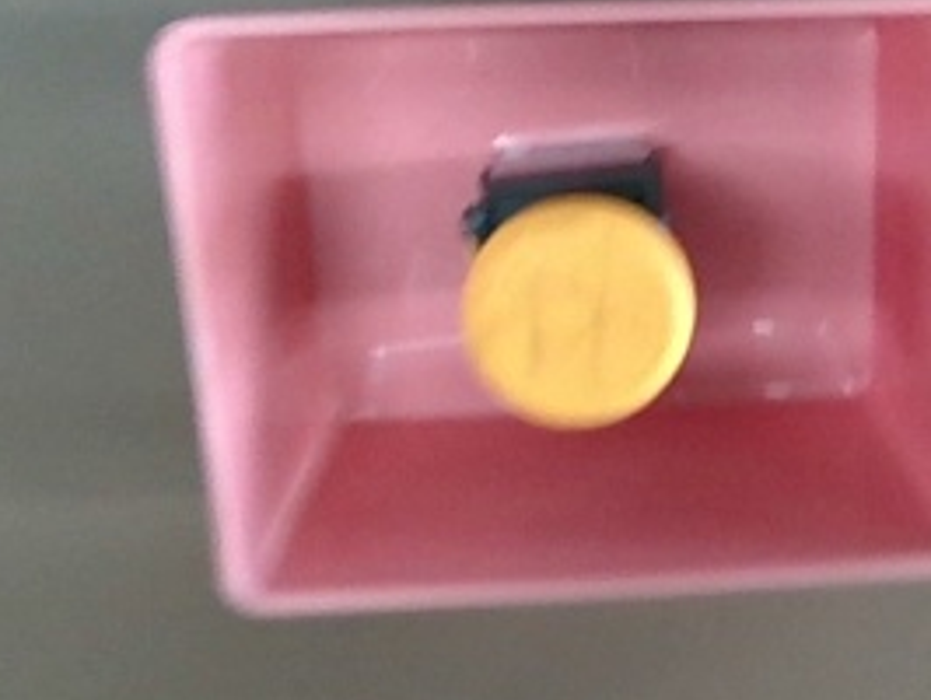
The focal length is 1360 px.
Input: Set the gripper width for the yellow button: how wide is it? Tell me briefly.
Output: Maybe 0.04 meters.
